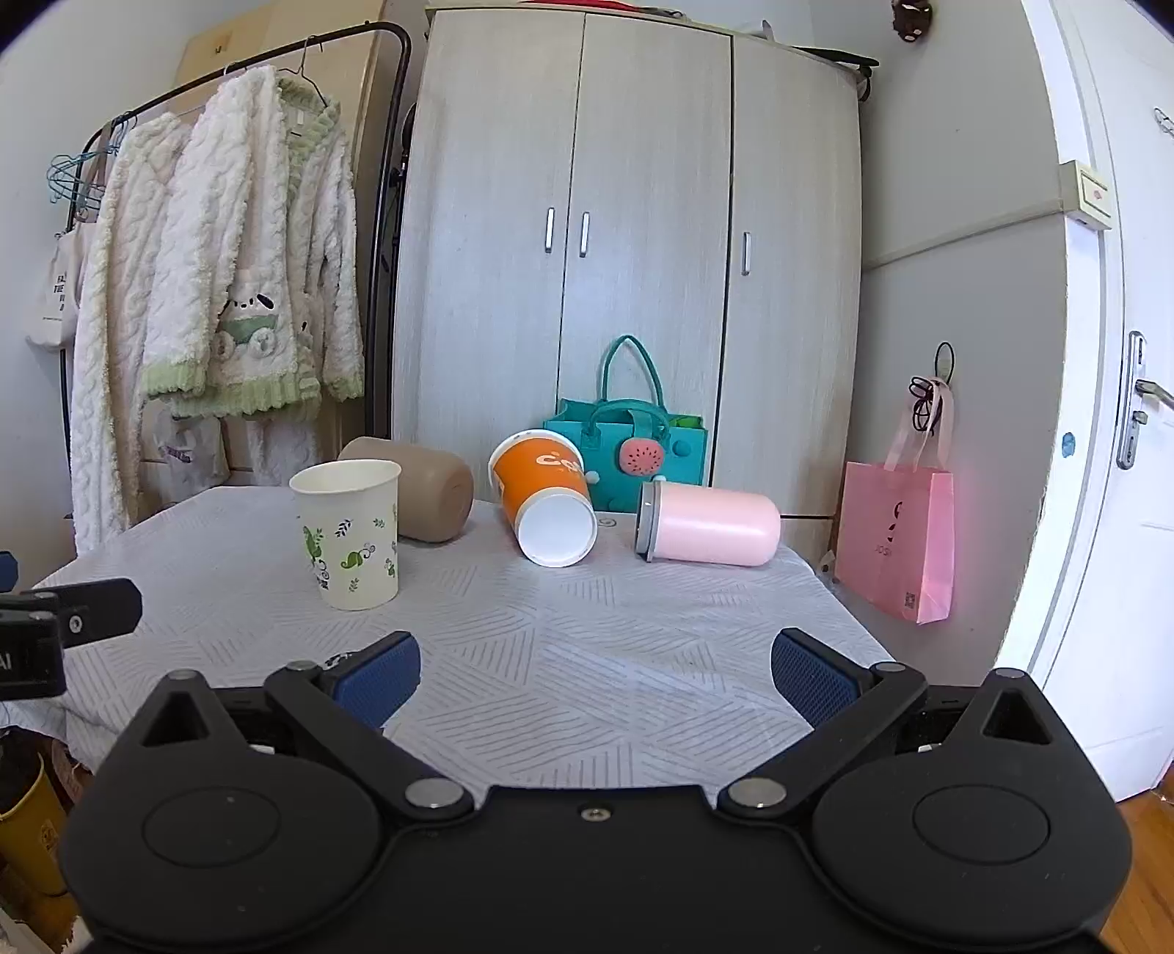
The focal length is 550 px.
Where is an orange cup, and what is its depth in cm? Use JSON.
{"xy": [536, 468], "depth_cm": 42.7}
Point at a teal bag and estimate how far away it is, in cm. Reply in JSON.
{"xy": [629, 442], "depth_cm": 94.2}
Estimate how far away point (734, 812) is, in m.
0.053
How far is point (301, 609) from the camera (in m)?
0.299
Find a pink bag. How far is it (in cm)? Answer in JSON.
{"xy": [894, 551], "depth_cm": 89.0}
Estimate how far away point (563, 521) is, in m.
0.397
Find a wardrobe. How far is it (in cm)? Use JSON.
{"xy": [609, 177], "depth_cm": 99.9}
